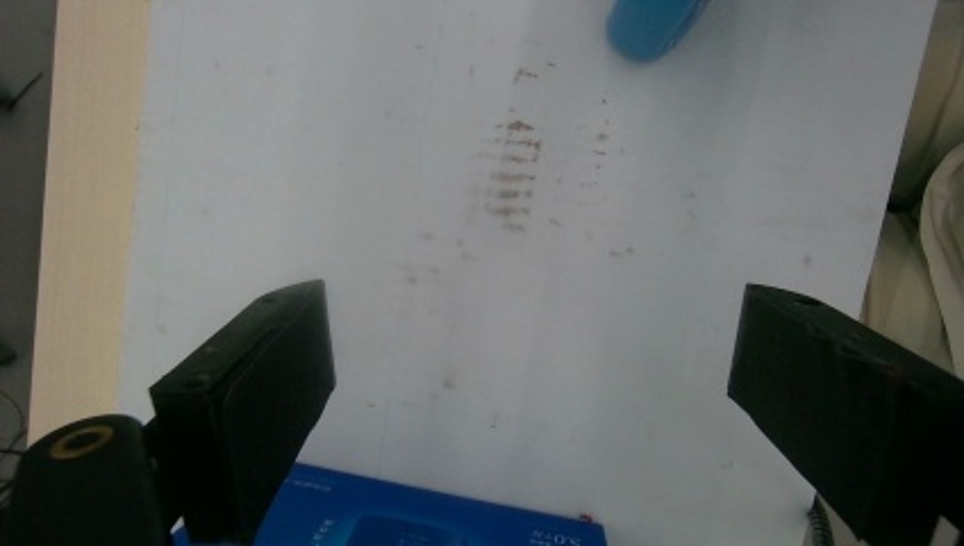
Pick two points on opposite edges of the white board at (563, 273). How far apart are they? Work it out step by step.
Physical size: about 50.1 cm
Edges: (130, 273), (865, 273)
Apparent size = 865 - 130 = 735 px
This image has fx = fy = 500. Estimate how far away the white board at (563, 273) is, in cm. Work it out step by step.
Distance from the camera = focal length * physical size / apparent size = 500 * 50.1 / 735 = 34.1 cm
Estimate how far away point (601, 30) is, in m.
0.310
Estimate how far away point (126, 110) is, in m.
0.349
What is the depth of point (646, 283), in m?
0.325
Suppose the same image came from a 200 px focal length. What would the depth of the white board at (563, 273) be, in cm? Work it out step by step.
Distance from the camera = focal length * physical size / apparent size = 200 * 50.1 / 735 = 13.6 cm
